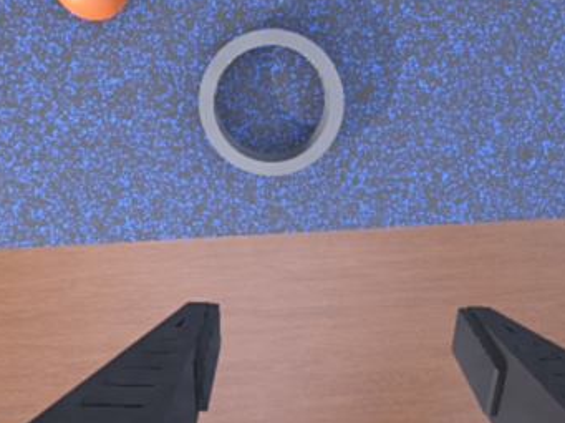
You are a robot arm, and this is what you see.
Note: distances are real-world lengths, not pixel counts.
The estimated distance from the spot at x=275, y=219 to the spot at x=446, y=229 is 32.4 inches.
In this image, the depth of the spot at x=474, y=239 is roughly 43.1 inches.
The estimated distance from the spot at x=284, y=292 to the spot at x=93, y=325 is 18.3 inches.
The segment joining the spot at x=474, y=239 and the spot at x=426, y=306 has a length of 7.9 inches.
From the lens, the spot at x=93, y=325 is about 44.5 inches away.
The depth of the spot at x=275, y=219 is 14.0 inches.
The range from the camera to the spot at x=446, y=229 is 42.6 inches.
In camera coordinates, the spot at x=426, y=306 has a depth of 45.5 inches.
